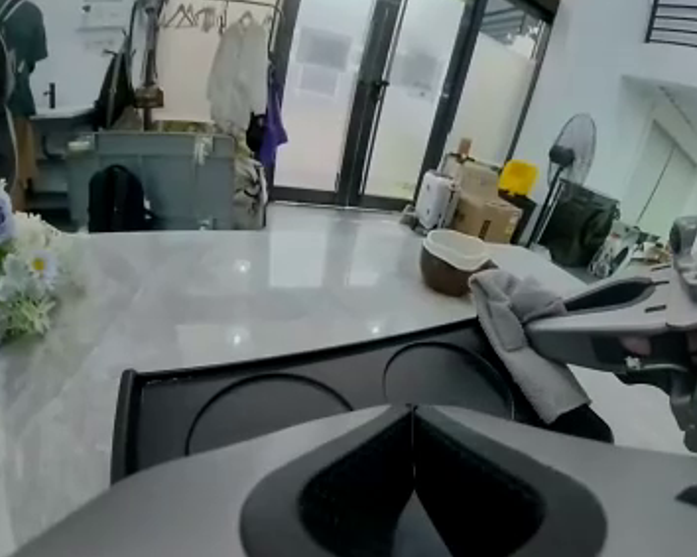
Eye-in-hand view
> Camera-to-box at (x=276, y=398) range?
0.5 ft.
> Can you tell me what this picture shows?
A robotic gripper holds a grey cloth at a black panel on a shiny pale counter, with flowers, bowls and a cluttered room with glass doors around it.
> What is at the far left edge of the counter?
A bunch of flowers
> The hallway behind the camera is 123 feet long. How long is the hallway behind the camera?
123 feet
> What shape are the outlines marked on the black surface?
They are round, like circles.
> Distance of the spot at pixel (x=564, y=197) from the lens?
8.0 ft.
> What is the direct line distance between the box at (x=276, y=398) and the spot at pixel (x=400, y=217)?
9.2 ft.
